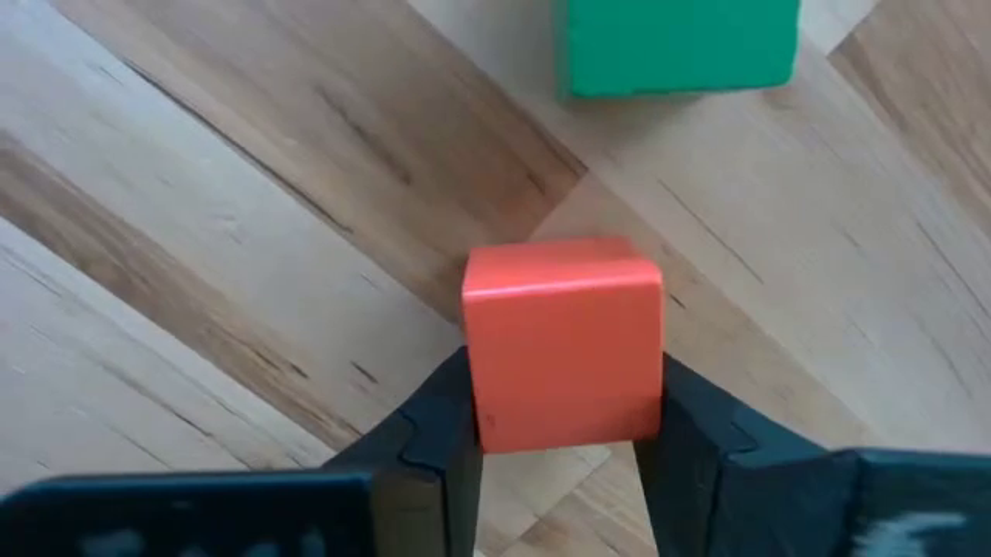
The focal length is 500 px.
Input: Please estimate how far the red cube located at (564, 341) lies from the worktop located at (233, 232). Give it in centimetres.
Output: 7.3
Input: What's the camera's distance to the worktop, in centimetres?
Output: 10.4
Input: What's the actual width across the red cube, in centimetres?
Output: 3.0
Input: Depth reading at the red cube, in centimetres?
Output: 7.8
